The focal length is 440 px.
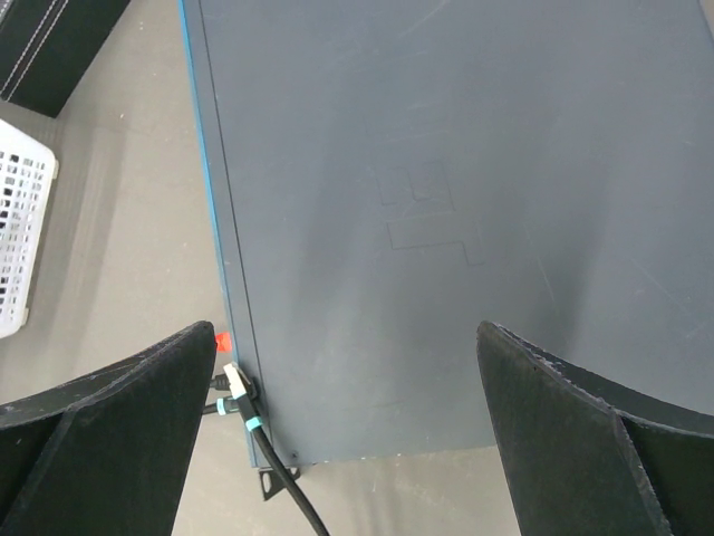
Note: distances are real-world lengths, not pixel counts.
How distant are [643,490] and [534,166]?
0.601ft

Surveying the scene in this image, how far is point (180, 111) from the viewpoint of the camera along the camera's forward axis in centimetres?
37.8

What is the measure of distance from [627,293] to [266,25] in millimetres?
273

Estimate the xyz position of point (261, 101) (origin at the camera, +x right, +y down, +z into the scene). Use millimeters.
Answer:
(-63, -113, 290)

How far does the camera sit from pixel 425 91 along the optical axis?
0.24 meters

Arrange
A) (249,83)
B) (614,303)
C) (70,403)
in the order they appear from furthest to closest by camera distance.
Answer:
(249,83) > (614,303) > (70,403)

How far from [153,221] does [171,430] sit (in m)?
0.31

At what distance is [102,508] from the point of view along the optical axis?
81 mm

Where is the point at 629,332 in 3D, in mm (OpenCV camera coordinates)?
(125, 28, 199)

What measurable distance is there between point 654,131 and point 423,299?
13.5 centimetres

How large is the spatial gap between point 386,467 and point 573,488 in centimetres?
21.8

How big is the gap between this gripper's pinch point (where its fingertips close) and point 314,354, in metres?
0.12

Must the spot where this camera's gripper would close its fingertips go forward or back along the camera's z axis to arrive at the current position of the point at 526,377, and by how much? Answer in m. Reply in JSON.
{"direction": "back", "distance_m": 0.041}

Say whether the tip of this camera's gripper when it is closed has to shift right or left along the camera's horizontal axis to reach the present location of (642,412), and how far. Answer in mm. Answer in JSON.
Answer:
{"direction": "right", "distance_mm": 53}

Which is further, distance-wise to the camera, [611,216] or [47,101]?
[47,101]

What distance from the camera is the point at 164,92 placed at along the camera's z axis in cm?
38.7

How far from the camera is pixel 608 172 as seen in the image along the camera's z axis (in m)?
0.21

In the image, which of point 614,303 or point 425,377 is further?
point 425,377

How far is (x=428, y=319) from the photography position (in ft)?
0.77

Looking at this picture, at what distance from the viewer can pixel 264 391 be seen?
10.83 inches

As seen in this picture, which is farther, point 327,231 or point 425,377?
point 327,231

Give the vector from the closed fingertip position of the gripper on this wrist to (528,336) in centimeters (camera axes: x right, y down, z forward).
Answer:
(8.8, 1.2, 6.7)

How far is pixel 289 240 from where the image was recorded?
27.4cm

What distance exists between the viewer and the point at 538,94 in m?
0.22

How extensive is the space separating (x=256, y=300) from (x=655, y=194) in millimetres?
225

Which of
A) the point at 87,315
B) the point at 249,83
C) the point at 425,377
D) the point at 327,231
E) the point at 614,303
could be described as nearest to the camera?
the point at 614,303

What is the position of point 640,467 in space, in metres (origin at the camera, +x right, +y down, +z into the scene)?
(0.043, 0.030, 0.065)
